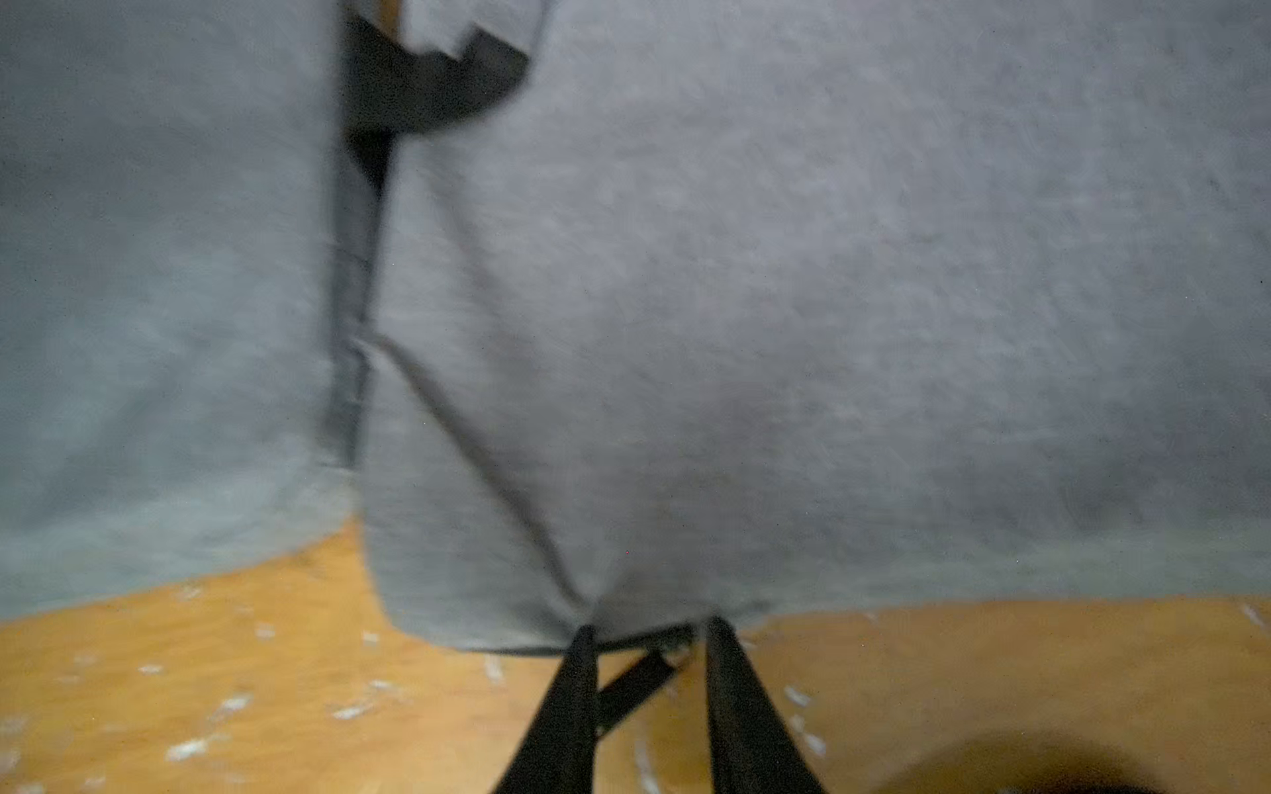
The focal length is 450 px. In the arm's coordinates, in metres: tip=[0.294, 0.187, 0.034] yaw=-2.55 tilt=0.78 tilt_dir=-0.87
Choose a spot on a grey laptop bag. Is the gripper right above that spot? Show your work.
Grey laptop bag: pixel (825, 309)
Going straight down, the gripper lands at: (639, 641)
Gap right in the image: about 0.045 m
Gap up in the image: about 0.070 m
Image right, in the arm's axes = (cos(yaw), sin(yaw)) = (cos(-2.55), sin(-2.55)) = (-0.830, -0.558)
Image up, in the arm's axes = (-sin(yaw), cos(yaw)) = (0.558, -0.830)
Move = gap right * image right + gap up * image up = 0.045 * (-0.830, -0.558) + 0.070 * (0.558, -0.830) = (0.002, -0.083) m
Target = tip + move = (0.294, 0.187) + (0.002, -0.083) = (0.296, 0.104) m
Distance to move = sqrt(0.002^2 + (-0.083)^2) = 0.083 m
Lined up (within 0.02 m)? 0.083 >= 0.02, so no
